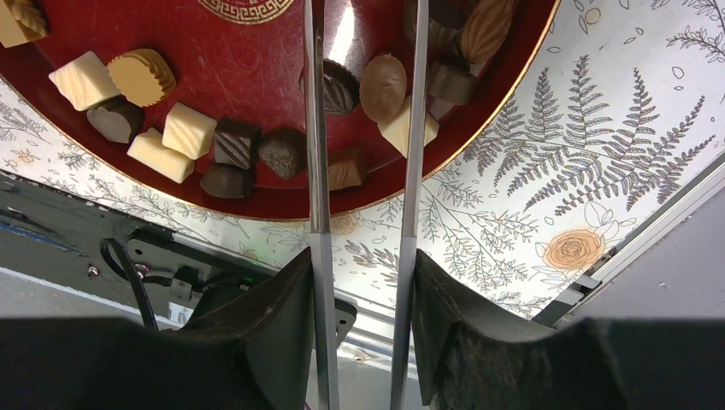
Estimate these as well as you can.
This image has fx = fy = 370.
the camera and the spot at pixel (76,374) more than 60 mm apart? Answer yes or no. Answer: no
I want the one farther from the camera, the spot at pixel (681,295) or the spot at pixel (149,185). Answer: That's the spot at pixel (681,295).
From the camera, how far is the spot at pixel (269,232)? Answer: Maybe 289 mm.
